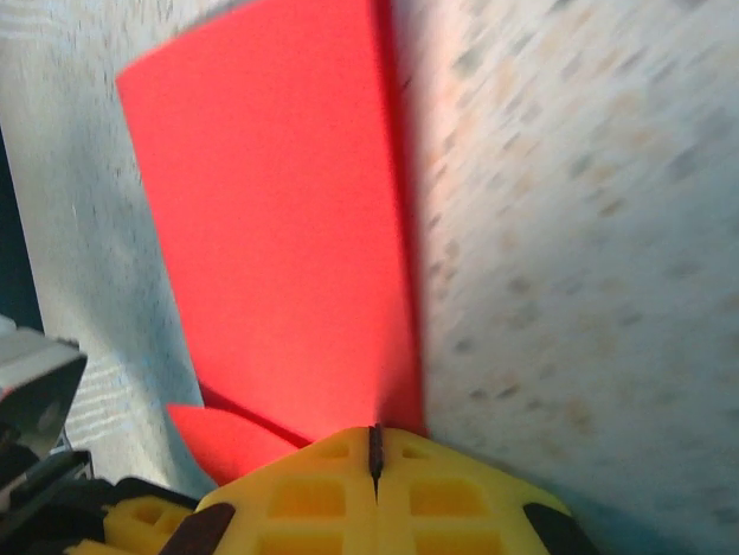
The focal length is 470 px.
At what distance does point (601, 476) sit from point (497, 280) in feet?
0.099

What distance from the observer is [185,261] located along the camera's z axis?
0.142 m

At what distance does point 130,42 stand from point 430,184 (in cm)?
15.0

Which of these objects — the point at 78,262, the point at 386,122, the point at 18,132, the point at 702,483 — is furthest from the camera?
the point at 18,132

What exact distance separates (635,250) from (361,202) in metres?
0.045

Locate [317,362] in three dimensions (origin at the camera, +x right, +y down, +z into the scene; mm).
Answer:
(-12, 19, 104)

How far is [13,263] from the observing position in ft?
1.877

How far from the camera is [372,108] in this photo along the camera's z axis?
0.078 m

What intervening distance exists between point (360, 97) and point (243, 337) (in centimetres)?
7.5

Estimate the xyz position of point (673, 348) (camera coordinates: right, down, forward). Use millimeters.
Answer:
(35, 8, 53)

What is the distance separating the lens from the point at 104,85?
20.1 cm

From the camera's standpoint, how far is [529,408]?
6.9 cm

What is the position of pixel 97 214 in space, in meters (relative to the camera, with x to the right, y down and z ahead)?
(-0.148, -0.034, 0.251)

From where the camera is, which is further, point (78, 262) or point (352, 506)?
point (78, 262)

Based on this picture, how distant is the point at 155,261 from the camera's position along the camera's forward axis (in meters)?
0.190

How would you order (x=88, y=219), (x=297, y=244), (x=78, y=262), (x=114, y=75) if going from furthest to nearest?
(x=78, y=262) → (x=88, y=219) → (x=114, y=75) → (x=297, y=244)

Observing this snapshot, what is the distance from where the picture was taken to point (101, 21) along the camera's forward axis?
188mm

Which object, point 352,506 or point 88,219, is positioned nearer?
point 352,506

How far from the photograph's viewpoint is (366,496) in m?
0.064

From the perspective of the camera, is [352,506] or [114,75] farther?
[114,75]

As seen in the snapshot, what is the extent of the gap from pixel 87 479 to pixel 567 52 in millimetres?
210

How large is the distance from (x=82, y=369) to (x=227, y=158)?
4.07 inches

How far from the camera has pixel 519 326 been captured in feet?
0.222
